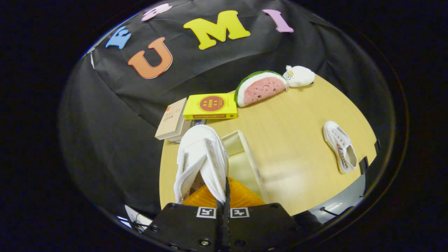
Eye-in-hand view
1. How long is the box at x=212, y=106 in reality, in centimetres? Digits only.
26.1
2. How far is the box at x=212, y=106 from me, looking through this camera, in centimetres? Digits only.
54.9
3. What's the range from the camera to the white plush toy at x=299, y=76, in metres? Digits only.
0.448
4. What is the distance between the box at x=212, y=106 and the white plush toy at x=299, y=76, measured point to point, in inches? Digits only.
20.0
